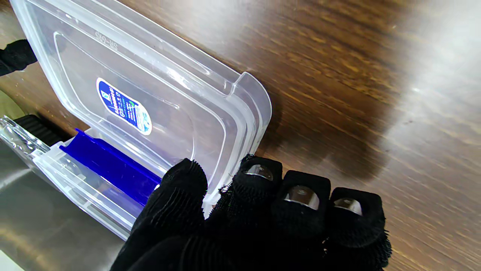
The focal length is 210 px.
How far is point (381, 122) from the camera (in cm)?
9.0
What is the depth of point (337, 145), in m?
0.108
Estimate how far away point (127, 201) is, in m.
0.204
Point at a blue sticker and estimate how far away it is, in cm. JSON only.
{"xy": [121, 104], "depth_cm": 17.1}
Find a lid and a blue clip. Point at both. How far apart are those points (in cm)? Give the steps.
Lid: pixel (169, 104), depth ≈ 15.6 cm
Blue clip: pixel (89, 149), depth ≈ 21.1 cm
Offset across the image ≈ 10.7 cm
Depth offset = 21.1 − 15.6 = 5.5 cm
Distance = √(offset across the image² + depth offset²) = √(10.7² + 5.5²) = 12.0 cm
